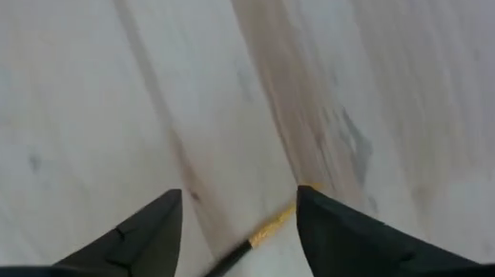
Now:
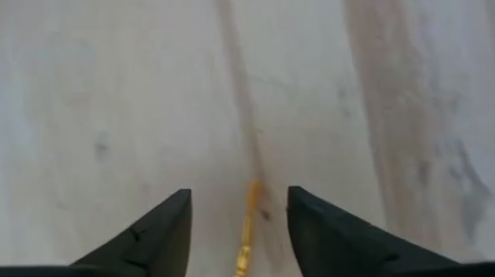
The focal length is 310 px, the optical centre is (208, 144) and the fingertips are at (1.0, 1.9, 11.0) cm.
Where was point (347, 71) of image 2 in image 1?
[242, 53]
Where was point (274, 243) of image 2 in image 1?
[204, 216]
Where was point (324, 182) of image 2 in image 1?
[240, 160]
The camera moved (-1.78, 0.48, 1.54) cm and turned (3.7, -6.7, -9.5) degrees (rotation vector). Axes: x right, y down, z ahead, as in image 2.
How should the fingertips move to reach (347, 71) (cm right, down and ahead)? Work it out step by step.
Match in image 1: (242, 53)
Lens distortion: small
With the camera's turn undone = (242, 53) rotated by (-3.7, 6.7, 9.5) degrees = (291, 82)
Shift in x = 291 − 347 = -56 px
Pixels from centre = 291 − 208 = 83 px
Depth = (focal length × move right − pixels from centre × move ahead) / shift = (310 × (-1.78) − 83 × 1.54) / (-56) = (-551.8 − 127.82) / (-56) = -679.62 / (-56) = 12.1 cm
Right of the camera = (x − centre x) × depth / focal length = (347 − 208) × 12.1 / 310 = 5.4 cm
Down from the camera = (y − centre y) × depth / focal length = (71 − 144) × 12.1 / 310 = -2.8 cm
Offset = (right, down, depth) − fingertips = (5.4, -2.8, 12.1) − (1.0, 1.9, 11.0) = (4.4, -4.7, 1.1) cm
If I closed now, would that point be between the fingertips? no
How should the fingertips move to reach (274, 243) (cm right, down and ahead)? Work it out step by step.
Match in image 1: (204, 216)
Lens distortion: small
With the camera's turn undone = (204, 216) rotated by (-3.7, 6.7, 9.5) degrees = (227, 239)
Shift in x = 227 − 274 = -47 px
Pixels from centre = 227 − 208 = 19 px
Depth = (focal length × move right − pixels from centre × move ahead) / shift = (310 × (-1.78) − 19 × 1.54) / (-47) = (-551.8 − 29.26) / (-47) = -581.06 / (-47) = 12.4 cm
Right of the camera = (x − centre x) × depth / focal length = (274 − 208) × 12.4 / 310 = 2.6 cm
Down from the camera = (y − centre y) × depth / focal length = (243 − 144) × 12.4 / 310 = 4.0 cm
Offset = (right, down, depth) − fingertips = (2.6, 4.0, 12.4) − (1.0, 1.9, 11.0) = (1.6, 2.1, 1.4) cm
If I closed now, would that point be between the fingertips? no
